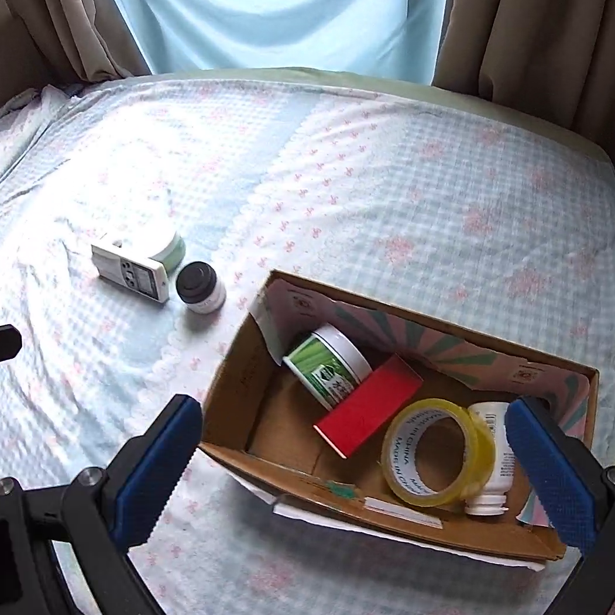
Query: If we keep only the pixel columns to the left of the yellow tape roll's center, is the white-lidded jar at pixel (172, 250)'s center kept?
Result: Yes
Query: If this photo were printed on clear film and viewed from the front, would the white-lidded jar at pixel (172, 250) be on the left or right of the yellow tape roll?
Result: Left
Query: If you reflected this image in a mirror held along its side edge, would the reflection show the white remote to the left or right of the white bottle at pixel (494, 458)?
Result: Right
Query: Reading the scene right to left like a line of text, which comes first, the green-labelled jar at pixel (330, 361) or the black-lidded jar at pixel (201, 288)?
Result: The green-labelled jar
Query: If the photo is flipped horizontally, on which side of the white bottle at pixel (494, 458) would the green-labelled jar at pixel (330, 361) appear: right or left?
Result: Right
